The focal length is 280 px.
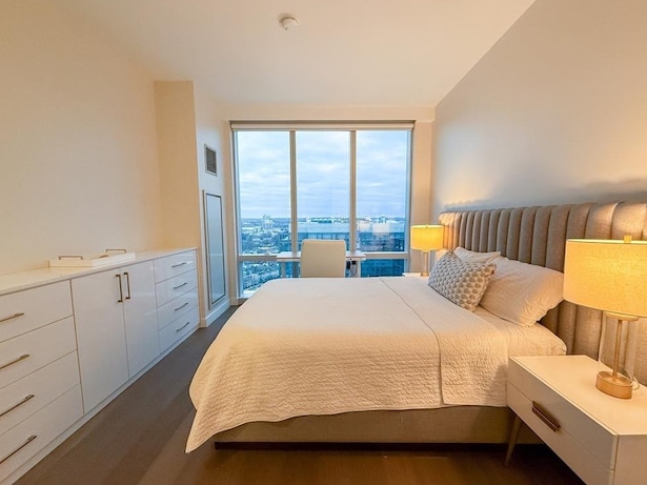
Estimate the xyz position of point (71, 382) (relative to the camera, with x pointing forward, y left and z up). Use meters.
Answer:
(1.58, 1.38, -0.77)

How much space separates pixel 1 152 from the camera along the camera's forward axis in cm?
158

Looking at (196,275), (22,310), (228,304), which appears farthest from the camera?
(228,304)

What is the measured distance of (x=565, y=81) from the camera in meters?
1.62

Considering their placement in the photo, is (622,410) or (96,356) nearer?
(622,410)

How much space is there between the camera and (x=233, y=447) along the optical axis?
148 cm

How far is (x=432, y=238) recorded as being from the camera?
9.53ft

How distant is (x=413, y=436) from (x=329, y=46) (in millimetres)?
2778

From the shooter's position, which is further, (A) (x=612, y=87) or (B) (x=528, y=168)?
(B) (x=528, y=168)

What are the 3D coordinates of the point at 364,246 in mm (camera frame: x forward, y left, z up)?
(4030, -589, -62)

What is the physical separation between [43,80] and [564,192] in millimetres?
3236

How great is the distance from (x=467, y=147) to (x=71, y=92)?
3.25 meters

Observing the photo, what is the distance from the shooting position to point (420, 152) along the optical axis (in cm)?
374

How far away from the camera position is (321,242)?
3165 millimetres

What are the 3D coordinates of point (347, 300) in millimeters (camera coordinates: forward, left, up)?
(1934, -168, -395)

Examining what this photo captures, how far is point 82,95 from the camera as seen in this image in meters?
2.11

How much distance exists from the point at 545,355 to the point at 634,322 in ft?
1.22

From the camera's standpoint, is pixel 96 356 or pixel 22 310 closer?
pixel 22 310

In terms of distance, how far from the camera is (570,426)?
39.6 inches

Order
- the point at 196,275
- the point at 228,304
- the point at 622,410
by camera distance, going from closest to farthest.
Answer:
the point at 622,410
the point at 196,275
the point at 228,304

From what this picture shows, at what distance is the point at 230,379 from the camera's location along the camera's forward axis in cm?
134

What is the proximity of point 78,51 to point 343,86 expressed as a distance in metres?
2.23

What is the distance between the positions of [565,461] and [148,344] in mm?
2568
